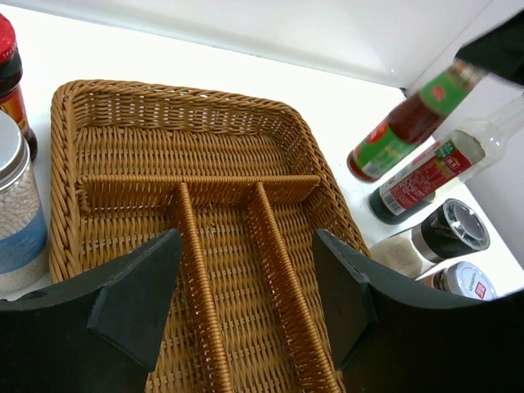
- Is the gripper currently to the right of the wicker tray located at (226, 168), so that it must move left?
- Yep.
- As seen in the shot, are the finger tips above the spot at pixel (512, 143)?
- Nope.
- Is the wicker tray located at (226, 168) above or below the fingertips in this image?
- Above.
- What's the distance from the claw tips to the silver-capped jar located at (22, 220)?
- Around 5.7 in.
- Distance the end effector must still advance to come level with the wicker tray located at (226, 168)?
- Around 8.1 in.
